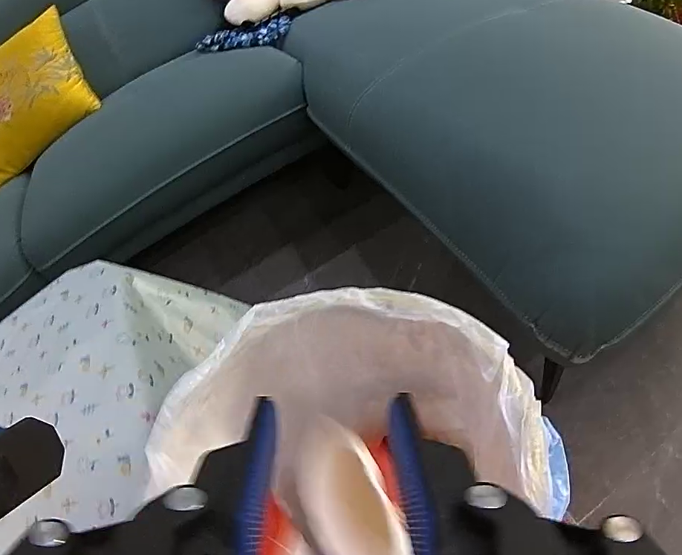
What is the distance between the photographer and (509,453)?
25.8 cm

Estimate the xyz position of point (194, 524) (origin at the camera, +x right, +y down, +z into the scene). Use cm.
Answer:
(-2.6, 4.3, 7.0)

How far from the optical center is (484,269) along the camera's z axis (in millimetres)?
524

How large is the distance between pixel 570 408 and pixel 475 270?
13.48 inches

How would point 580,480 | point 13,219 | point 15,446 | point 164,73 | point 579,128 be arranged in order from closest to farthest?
point 15,446 → point 579,128 → point 580,480 → point 13,219 → point 164,73

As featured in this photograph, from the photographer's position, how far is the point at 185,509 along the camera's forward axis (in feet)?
0.234

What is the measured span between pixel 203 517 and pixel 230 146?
0.890 metres

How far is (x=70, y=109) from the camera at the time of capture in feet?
3.243

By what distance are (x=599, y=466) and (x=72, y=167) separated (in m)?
1.154

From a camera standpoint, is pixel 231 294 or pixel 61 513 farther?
pixel 231 294

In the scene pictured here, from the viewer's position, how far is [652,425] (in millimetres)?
612

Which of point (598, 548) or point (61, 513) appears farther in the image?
point (61, 513)

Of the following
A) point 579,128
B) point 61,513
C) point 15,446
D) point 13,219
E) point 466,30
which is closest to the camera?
point 15,446

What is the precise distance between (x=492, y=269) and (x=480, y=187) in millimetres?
97

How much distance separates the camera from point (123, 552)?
59mm

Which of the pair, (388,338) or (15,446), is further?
(388,338)

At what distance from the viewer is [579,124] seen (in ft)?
1.633

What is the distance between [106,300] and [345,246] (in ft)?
2.142

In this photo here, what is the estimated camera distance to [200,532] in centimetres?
7.0

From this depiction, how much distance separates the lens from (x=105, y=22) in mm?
1078

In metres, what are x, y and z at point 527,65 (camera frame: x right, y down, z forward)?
(0.276, -0.314, 0.592)

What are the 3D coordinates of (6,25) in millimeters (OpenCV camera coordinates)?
(-1018, -794, 982)

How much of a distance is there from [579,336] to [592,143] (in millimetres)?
232
